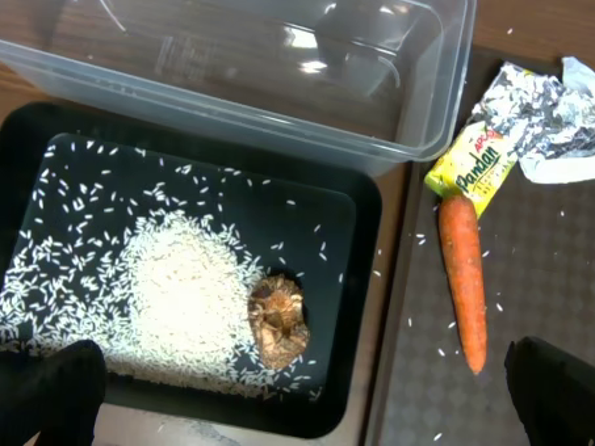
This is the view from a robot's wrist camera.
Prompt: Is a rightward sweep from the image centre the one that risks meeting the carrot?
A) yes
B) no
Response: A)

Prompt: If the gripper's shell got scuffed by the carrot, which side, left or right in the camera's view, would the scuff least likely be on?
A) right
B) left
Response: B)

